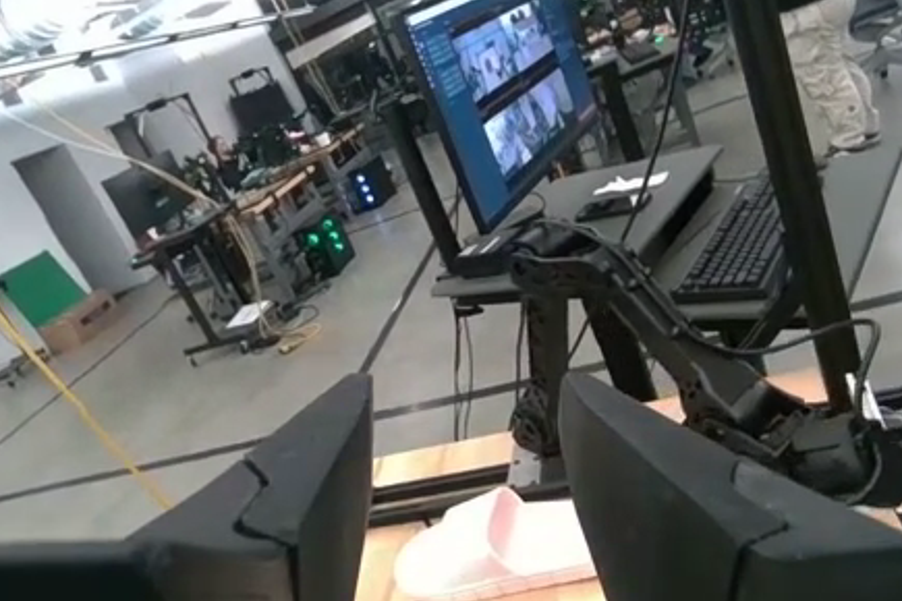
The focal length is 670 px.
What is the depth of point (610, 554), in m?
0.087
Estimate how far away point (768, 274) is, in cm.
105.0
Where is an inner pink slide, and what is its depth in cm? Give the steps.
Position in the image: (504, 546)
Endpoints: (479, 498), (498, 595)
Size in pixels = √((498 - 479)² + (595 - 498)²) = 99 px
True size ≈ 8.9 cm
Distance from the camera = focal length × true size / size in pixels = 670 × 8.9 / 99 = 60.2 cm
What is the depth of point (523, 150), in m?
1.352
